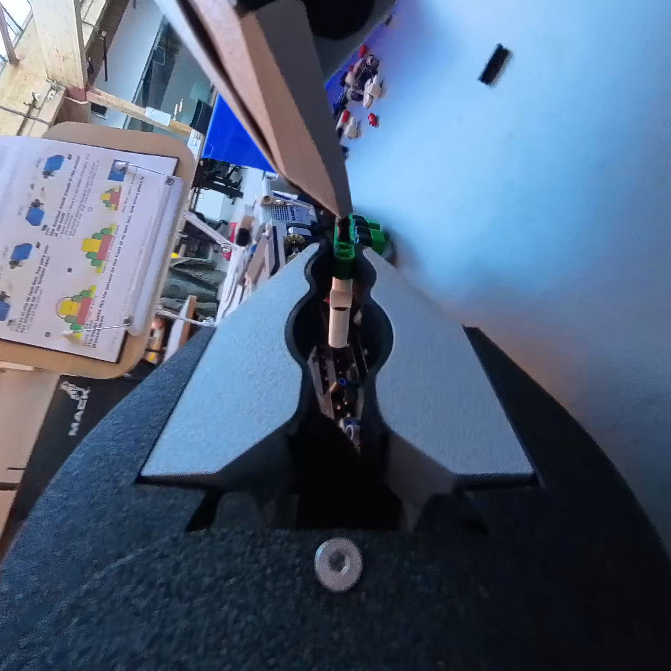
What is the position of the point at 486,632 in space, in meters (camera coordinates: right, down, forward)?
(0.017, 0.033, 0.048)

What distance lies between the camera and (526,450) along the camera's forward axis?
0.229 ft

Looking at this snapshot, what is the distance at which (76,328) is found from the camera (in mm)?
513

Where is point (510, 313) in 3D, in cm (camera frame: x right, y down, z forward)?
(6.3, -1.0, 13.9)

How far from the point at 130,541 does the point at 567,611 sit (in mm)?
57

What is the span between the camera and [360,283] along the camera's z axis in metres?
0.127

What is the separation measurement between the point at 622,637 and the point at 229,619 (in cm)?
4.4

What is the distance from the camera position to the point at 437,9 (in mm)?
221

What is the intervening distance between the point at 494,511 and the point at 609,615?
0.016 meters

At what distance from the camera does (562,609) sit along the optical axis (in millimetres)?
49

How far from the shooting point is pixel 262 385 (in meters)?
0.082

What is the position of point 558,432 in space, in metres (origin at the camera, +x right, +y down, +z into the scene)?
(0.041, 0.017, 0.072)

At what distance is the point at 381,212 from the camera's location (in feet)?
0.788

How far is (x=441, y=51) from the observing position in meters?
0.209

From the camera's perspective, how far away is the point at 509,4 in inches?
6.42

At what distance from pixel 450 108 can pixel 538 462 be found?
0.191 m
